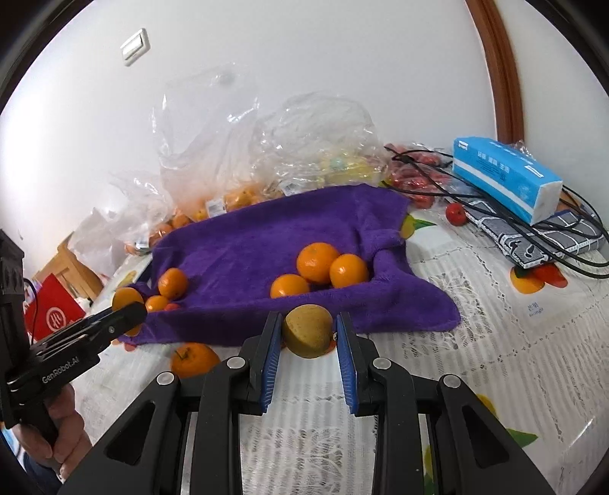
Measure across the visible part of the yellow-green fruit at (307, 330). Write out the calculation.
Physical span: about 2.8 cm
Endpoints: (305, 304), (310, 359)
Span in the image = sqrt((310 - 305)^2 + (359 - 304)^2) = 55 px
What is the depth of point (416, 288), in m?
0.15
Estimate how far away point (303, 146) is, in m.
0.30
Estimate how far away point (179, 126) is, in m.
0.28
